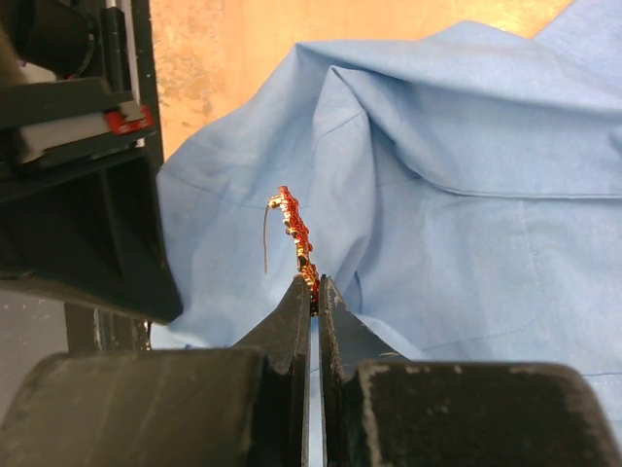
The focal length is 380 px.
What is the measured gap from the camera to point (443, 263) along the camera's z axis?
0.263 meters

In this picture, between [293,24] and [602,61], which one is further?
[293,24]

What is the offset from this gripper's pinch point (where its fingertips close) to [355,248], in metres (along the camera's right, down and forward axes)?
(0.020, -0.013, 0.048)

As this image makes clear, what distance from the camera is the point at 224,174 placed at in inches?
8.58

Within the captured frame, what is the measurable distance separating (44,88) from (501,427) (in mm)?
137

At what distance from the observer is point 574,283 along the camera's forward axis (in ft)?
0.773

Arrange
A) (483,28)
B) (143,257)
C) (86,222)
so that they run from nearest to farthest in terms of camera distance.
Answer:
(86,222)
(143,257)
(483,28)

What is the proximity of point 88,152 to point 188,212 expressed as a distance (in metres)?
0.083

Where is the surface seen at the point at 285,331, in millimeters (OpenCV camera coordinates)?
(-8, 22, 91)

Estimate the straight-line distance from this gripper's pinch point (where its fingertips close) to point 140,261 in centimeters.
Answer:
7.8

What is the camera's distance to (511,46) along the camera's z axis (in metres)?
0.226

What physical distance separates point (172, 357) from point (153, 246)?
150 mm

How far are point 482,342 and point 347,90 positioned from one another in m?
0.185

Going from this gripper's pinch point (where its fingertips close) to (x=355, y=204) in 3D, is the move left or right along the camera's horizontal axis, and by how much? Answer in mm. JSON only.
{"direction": "right", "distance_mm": 21}

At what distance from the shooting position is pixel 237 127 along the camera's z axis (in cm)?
22.5

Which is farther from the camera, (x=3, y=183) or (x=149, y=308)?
(x=149, y=308)

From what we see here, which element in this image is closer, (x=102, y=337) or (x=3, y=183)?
(x=3, y=183)

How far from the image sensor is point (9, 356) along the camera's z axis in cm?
44.8

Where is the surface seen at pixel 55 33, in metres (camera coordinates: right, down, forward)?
(-0.236, -0.185, 0.339)

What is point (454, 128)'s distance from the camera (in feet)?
0.845

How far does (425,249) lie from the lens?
0.869ft

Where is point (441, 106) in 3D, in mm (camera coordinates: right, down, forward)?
(82, -88, 253)

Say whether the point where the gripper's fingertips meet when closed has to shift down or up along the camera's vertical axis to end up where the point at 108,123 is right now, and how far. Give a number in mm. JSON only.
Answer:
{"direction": "up", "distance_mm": 57}

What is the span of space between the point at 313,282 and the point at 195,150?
0.407ft

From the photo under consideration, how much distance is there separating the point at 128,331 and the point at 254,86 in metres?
0.267

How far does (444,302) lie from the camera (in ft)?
0.864

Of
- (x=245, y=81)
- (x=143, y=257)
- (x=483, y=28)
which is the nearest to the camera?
(x=143, y=257)
